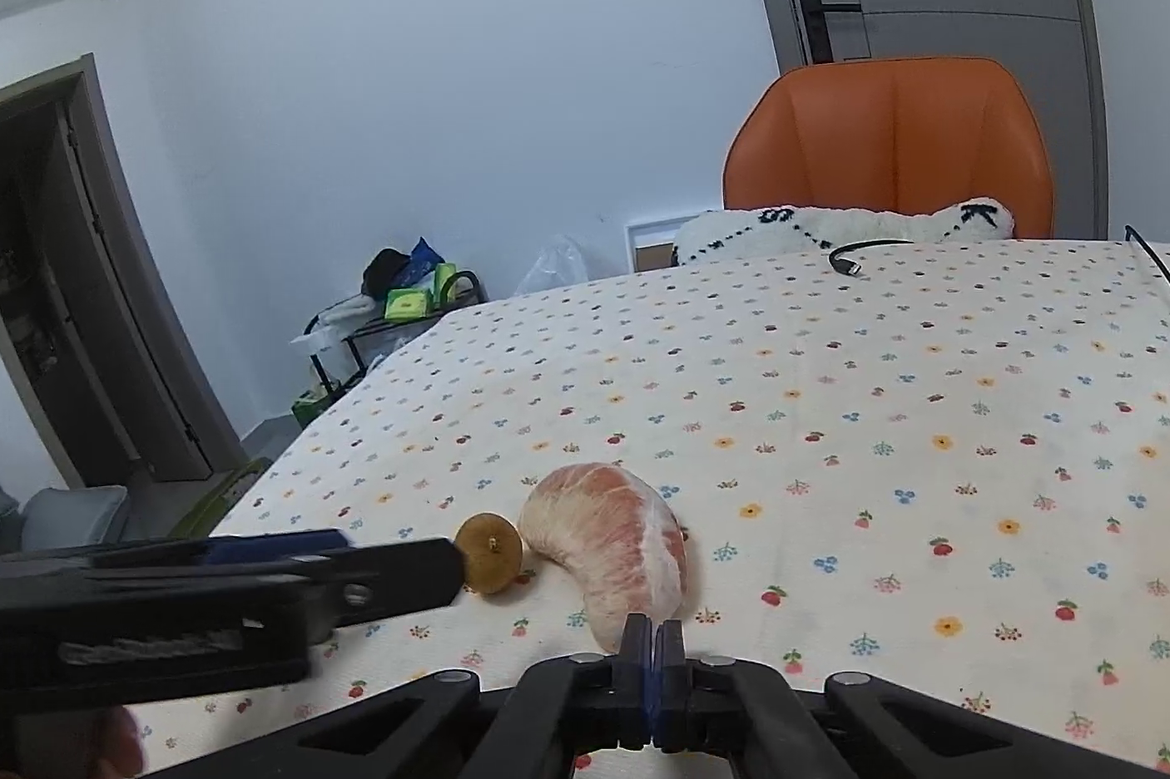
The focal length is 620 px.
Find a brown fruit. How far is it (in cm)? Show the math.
Position in the image: (493, 553)
Opposite edges: (481, 514), (501, 592)
Size in the image = √((501 - 481)² + (592 - 514)²) = 81 px
Physical size ≈ 2.8 cm
Distance from the camera = focal length · physical size / size in the image = 620 · 2.8 / 81 = 21.4 cm
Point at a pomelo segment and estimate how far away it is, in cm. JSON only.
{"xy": [613, 544], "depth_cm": 17.1}
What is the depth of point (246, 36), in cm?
136.0
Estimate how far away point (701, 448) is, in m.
0.259
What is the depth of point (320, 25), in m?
1.345
